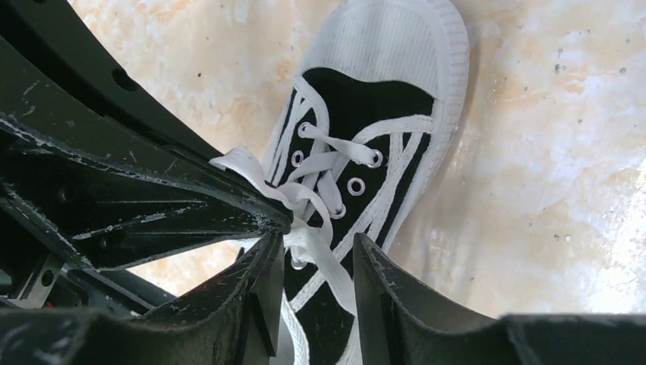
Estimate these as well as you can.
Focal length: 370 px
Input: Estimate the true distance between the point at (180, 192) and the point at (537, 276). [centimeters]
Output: 17.8 centimeters
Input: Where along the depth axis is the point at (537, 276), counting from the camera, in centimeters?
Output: 18.7 centimeters
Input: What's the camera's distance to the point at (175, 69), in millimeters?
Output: 300 millimeters
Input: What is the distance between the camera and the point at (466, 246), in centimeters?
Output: 20.3 centimeters
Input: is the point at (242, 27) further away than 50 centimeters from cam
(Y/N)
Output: N
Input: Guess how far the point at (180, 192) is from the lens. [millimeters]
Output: 133 millimeters
